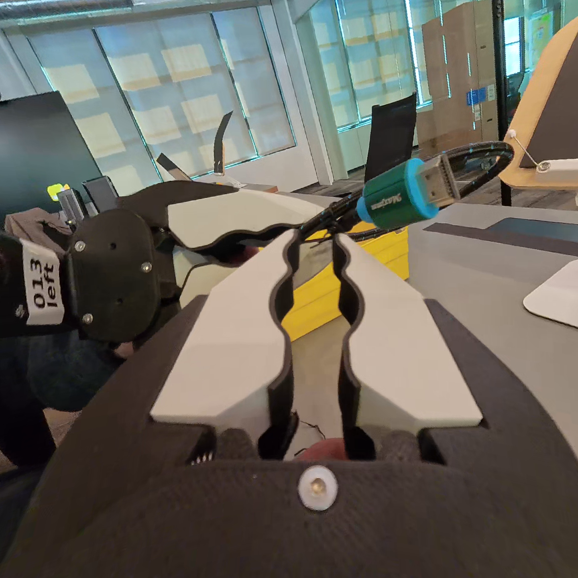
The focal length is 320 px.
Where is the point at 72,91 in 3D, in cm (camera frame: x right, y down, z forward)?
(-263.8, -246.7, 410.0)

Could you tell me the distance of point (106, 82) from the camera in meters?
4.193

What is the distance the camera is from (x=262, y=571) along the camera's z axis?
4.5 cm

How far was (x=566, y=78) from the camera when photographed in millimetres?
337

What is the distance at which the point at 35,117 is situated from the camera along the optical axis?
9.503 feet

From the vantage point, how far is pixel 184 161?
477.5cm

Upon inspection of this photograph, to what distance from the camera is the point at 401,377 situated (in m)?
0.071

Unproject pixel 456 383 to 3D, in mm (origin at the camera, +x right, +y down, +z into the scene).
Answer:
(37, 20, 69)

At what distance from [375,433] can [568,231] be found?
0.672m

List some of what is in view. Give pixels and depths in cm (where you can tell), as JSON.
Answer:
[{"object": "green plug", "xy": [396, 200], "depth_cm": 10.6}, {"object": "yellow box", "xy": [332, 285]}, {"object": "grey table", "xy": [574, 385], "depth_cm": 29.1}, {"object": "cable", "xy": [332, 214]}]

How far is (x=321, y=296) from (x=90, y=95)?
510.4 cm

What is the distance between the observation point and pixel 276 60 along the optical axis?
4741mm

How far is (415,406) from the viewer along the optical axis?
2.57 inches

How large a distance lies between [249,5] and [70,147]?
3.376m

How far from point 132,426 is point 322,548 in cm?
4.1
